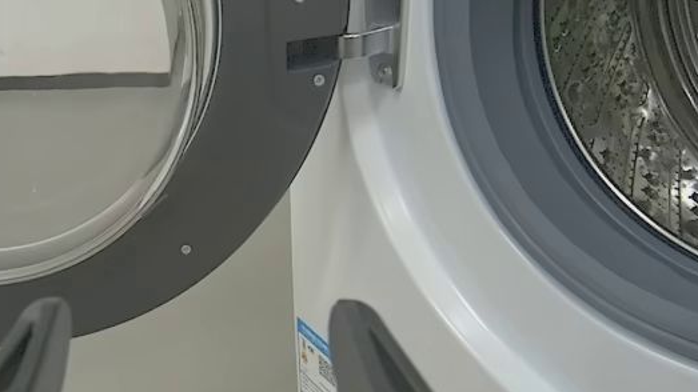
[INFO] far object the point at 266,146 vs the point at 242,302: The point at 242,302
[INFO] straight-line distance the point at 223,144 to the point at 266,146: 3 centimeters
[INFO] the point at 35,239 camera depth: 38 centimeters
